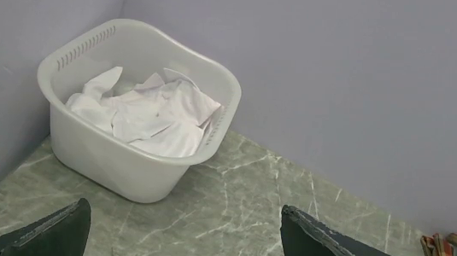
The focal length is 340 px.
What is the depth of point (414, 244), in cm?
82.0
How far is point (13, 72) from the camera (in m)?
0.435
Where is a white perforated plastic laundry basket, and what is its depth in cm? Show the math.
Pixel: (143, 177)
Edges: (43, 60), (213, 153)
Span in the image = sqrt((213 - 43)**2 + (153 - 60)**2) = 194 px
True span ~ 28.6 cm
Depth = focal length * true span / span in the image = 340 * 28.6 / 194 = 50.1 cm
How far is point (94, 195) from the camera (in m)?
0.552
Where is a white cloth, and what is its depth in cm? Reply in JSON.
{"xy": [161, 118], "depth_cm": 68.4}
